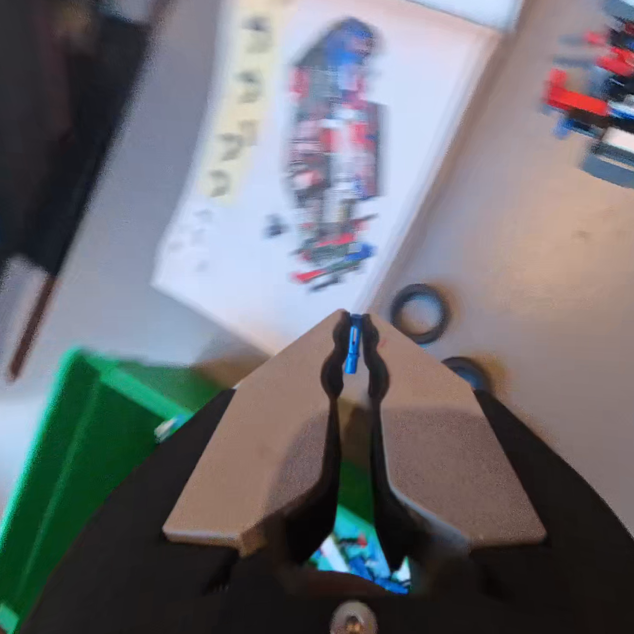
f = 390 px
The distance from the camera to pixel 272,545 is 6.3 cm.
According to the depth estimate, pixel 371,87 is 28.0 cm from the camera.
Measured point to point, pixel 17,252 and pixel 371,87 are 39.2 cm apart.
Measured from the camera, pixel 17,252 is 45.1 cm away.
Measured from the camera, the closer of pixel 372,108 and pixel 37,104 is pixel 372,108.
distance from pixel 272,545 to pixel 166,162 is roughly 38.2 cm
